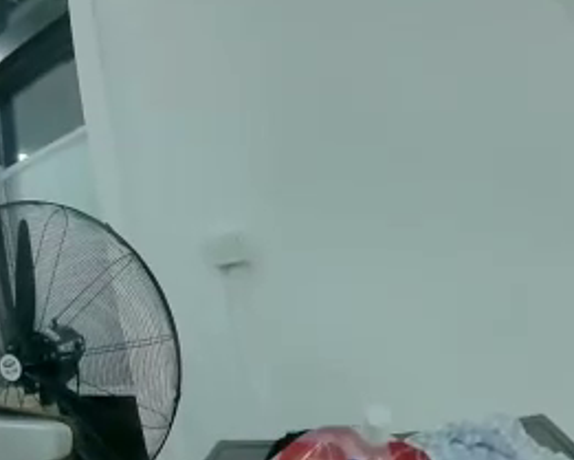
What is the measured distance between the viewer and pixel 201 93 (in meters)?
0.89

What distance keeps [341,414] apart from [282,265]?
0.41 meters

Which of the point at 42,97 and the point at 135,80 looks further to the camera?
the point at 42,97

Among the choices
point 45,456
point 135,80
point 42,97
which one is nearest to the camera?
point 45,456

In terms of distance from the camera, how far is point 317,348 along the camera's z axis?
814 mm

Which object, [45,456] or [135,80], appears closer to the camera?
[45,456]

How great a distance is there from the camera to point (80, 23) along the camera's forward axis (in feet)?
3.16

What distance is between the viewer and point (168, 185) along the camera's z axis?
887 mm

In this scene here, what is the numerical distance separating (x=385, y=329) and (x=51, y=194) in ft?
4.85

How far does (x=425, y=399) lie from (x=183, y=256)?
0.73 meters

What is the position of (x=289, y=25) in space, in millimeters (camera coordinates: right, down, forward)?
(31, -542, 876)

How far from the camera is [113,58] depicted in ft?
3.06

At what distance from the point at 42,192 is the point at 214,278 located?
1117 mm

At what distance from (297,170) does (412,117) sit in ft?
0.99

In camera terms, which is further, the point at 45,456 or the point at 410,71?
the point at 410,71

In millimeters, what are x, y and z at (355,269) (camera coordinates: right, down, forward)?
(163, 91, 819)

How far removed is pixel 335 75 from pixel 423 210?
381 millimetres

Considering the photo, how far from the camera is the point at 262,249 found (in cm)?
84.7

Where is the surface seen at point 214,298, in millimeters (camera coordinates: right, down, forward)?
(-187, 178, 854)

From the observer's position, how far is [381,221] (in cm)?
82.1

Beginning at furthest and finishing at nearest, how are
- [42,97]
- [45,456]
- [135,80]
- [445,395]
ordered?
[42,97] → [135,80] → [445,395] → [45,456]

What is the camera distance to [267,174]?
0.86 m

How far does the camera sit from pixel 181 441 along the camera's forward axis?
2.738ft
